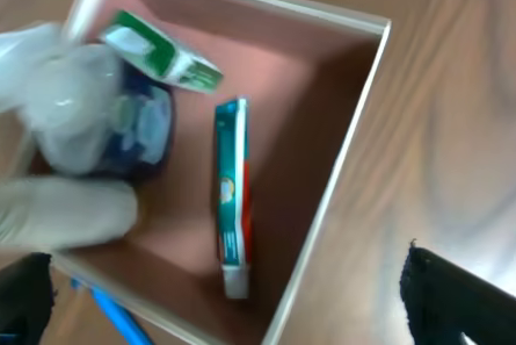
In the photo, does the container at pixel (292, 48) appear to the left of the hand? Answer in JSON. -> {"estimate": false}
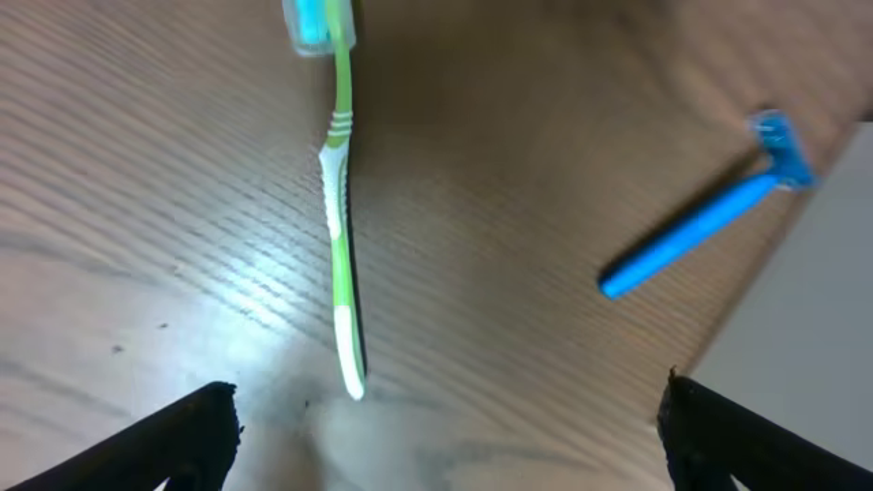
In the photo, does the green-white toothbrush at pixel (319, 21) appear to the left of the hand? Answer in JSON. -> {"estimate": true}
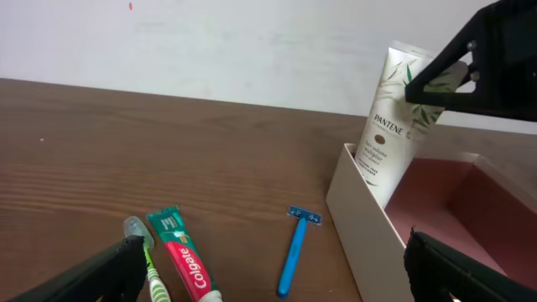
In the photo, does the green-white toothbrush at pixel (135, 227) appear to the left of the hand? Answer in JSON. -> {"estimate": true}
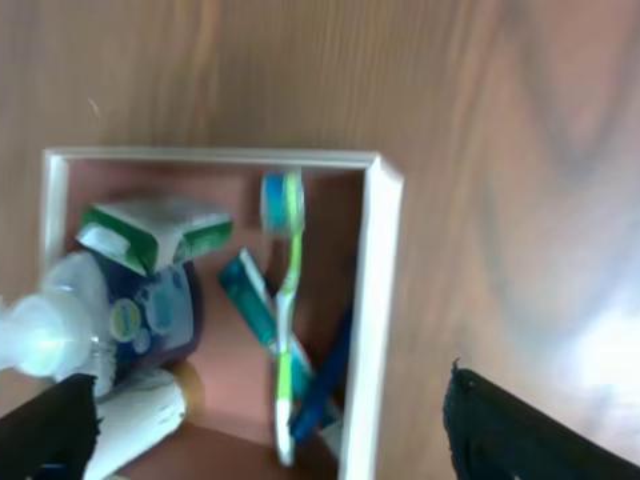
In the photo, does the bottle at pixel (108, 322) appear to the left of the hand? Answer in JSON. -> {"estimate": true}
